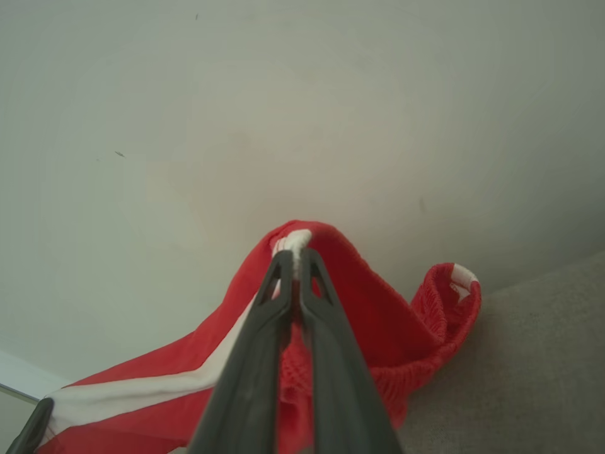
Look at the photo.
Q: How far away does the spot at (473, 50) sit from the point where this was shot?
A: 16.6 centimeters.
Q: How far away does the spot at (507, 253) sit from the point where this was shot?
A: 24.8 centimeters.
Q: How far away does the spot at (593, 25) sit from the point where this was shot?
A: 15.1 centimeters.
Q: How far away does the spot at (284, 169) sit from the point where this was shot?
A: 23.2 centimeters.
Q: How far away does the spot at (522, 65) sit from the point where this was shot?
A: 16.6 centimeters.
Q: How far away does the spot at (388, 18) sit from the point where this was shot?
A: 16.8 centimeters.
